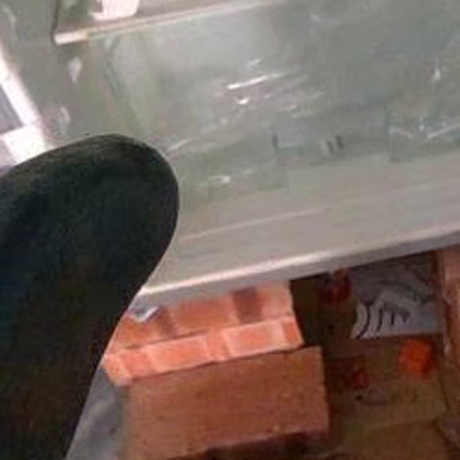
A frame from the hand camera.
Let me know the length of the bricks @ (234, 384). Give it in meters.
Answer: Approximately 0.208 meters
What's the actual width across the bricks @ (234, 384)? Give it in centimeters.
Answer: Approximately 8.8 centimeters
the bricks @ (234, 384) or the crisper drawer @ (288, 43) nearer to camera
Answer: The crisper drawer
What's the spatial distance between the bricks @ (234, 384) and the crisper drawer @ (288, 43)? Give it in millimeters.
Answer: Approximately 372 millimeters
